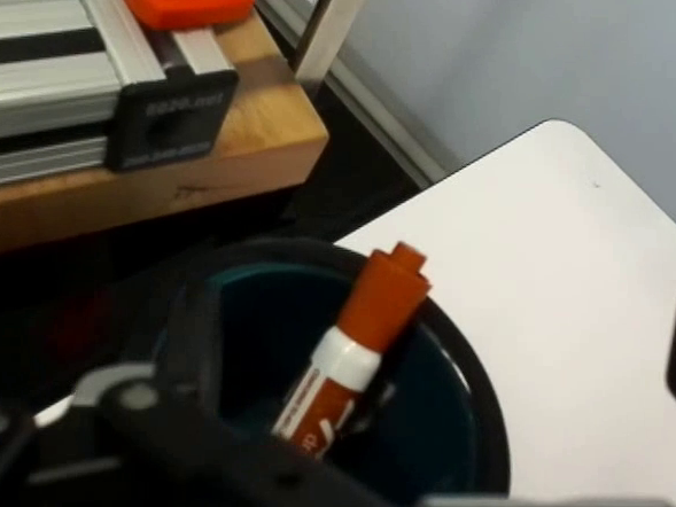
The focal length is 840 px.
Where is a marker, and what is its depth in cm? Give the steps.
Position in the image: (387, 297)
Edges: (327, 331), (379, 362)
Span in pixels = √((379 − 327)² + (362 − 331)²) = 61 px
Real span ≈ 1.5 cm
Distance from the camera = focal length × real span / span in pixels = 840 × 1.5 / 61 = 20.7 cm
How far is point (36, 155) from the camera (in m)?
0.24
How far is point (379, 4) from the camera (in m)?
1.45
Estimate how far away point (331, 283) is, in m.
0.24
